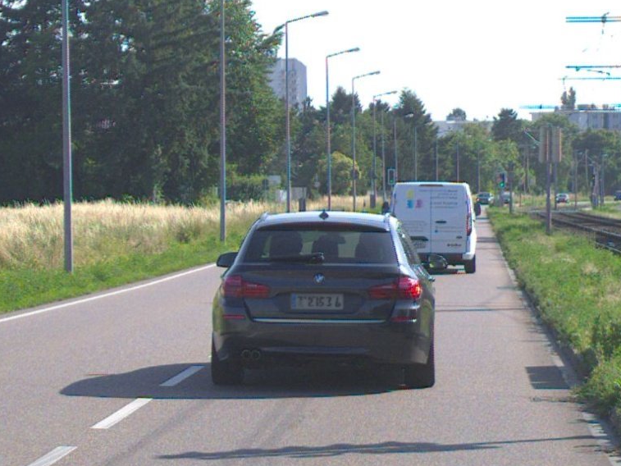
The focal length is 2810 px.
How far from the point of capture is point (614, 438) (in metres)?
19.0

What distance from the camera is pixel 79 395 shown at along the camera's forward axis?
894 inches

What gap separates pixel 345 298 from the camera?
21.9 metres

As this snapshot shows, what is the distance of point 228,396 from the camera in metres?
22.7

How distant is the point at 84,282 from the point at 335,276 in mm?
25496

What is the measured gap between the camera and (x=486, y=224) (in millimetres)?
59808

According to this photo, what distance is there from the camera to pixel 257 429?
1949 centimetres

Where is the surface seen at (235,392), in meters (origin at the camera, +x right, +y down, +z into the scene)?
(-0.61, 1.29, 22.86)

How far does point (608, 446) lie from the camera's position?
1830 cm

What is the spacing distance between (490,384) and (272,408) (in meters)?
3.91

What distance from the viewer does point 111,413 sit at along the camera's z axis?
20.8 metres

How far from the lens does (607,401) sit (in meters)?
22.1

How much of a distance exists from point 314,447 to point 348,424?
1.99 m

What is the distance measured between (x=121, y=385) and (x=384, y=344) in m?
3.10

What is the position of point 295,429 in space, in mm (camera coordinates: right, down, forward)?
(-102, 1354, 19486)

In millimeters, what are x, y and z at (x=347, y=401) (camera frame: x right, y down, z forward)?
(292, 1317, 22165)

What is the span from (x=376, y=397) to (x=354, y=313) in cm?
97
